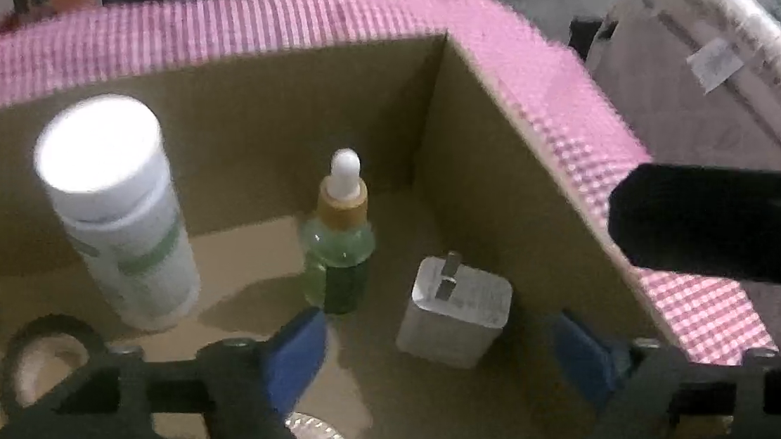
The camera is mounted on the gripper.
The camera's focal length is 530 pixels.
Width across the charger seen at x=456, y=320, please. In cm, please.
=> About 4.3 cm across.
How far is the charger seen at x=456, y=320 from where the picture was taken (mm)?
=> Maybe 218 mm.
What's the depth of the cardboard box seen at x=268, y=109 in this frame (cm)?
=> Maybe 23.2 cm.
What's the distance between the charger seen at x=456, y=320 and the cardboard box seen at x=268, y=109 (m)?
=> Estimated: 0.128 m.
